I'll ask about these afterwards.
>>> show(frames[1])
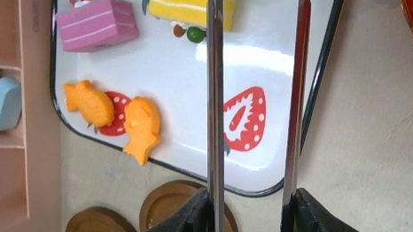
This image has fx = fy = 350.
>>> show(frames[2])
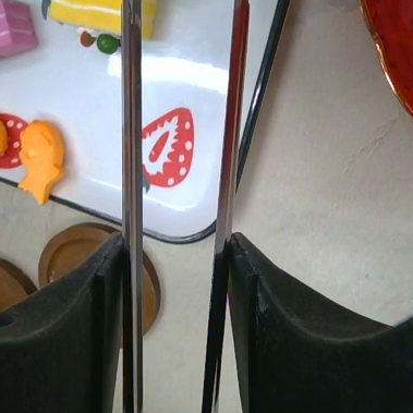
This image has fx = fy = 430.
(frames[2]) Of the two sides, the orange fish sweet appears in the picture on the left.
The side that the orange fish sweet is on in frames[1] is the left.
